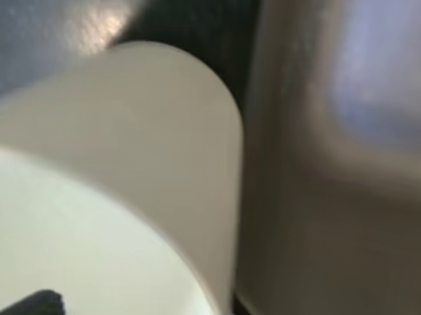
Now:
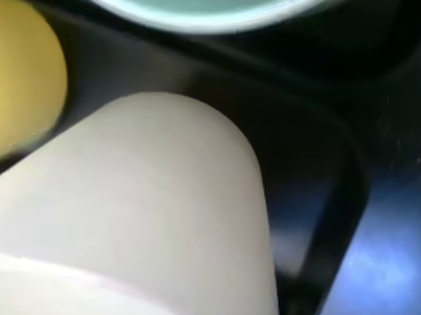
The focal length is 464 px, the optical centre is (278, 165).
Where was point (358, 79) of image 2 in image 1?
out of view
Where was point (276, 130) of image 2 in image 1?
out of view
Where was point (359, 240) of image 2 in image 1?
out of view
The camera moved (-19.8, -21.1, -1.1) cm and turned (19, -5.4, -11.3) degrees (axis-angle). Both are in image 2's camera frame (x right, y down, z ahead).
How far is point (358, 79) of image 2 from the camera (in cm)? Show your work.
Same point in image 1: out of view, so can't triangulate
Depth by eye ≈ 14.1 cm
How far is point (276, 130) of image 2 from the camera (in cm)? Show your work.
Same point in image 1: out of view, so can't triangulate
Depth by eye ≈ 15.1 cm
